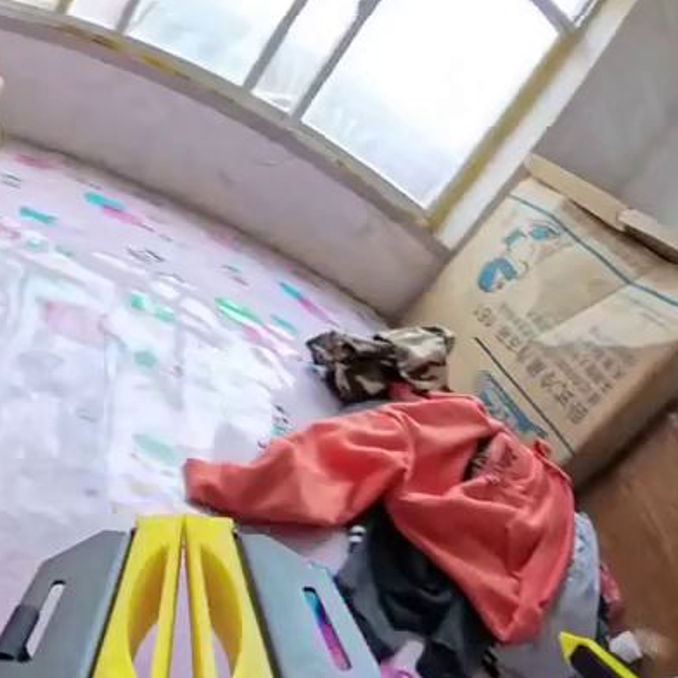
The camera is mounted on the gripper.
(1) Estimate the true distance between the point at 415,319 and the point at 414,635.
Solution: 182.6 centimeters
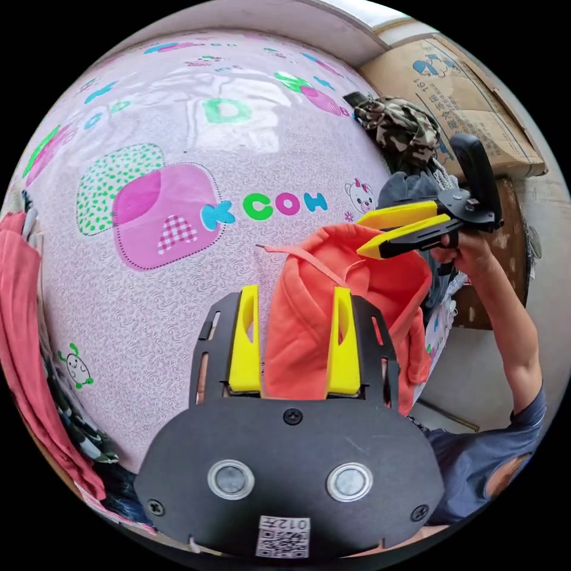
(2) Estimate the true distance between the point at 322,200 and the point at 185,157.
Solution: 23.6 centimeters
